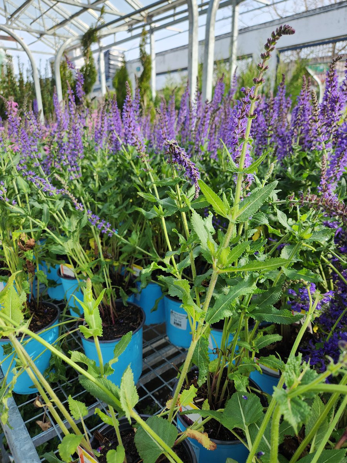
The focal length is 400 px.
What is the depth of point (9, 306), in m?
0.62
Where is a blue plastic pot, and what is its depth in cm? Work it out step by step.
Pixel: (124, 357)
Opposite edges: (91, 359), (141, 347)
Apparent size = sqrt((141 - 91)^2 + (359 - 347)^2) = 51 px
Real size: about 13.8 cm
Distance from the camera = focal length * real size / apparent size = 400 * 13.8 / 51 = 108.2 cm
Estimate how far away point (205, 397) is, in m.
0.83
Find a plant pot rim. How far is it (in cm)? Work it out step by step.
Pixel: (212, 439)
Opposite edges: (177, 416), (263, 405)
Apparent size = sqrt((263 - 177)^2 + (416 - 405)^2) = 87 px
Real size: about 16.0 cm
Distance from the camera = focal length * real size / apparent size = 400 * 16.0 / 87 = 73.6 cm
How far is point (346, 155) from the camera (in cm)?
100.9
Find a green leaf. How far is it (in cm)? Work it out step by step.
Pixel: (259, 265)
Opposite edges: (221, 271), (289, 261)
Apparent size = sqrt((289 - 221)^2 + (271 - 261)^2) = 69 px
Real size: about 10.0 cm
Distance from the camera = focal length * real size / apparent size = 400 * 10.0 / 69 = 58.0 cm
